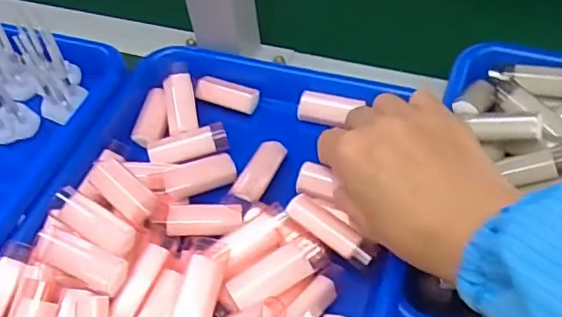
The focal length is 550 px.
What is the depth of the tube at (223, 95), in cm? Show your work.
Endpoints: (195, 85), (258, 103)
True size ~ 5.3 cm
Size in the image = sqrt((258 - 195)**2 + (103 - 85)**2) = 66 px
Distance = focal length * true size / size in the image = 550 * 5.3 / 66 = 44.2 cm
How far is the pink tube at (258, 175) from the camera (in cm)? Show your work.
Endpoints: (279, 142), (241, 199)
True size ~ 4.8 cm
Size in the image = sqrt((279 - 241)**2 + (199 - 142)**2) = 69 px
Distance = focal length * true size / size in the image = 550 * 4.8 / 69 = 38.3 cm
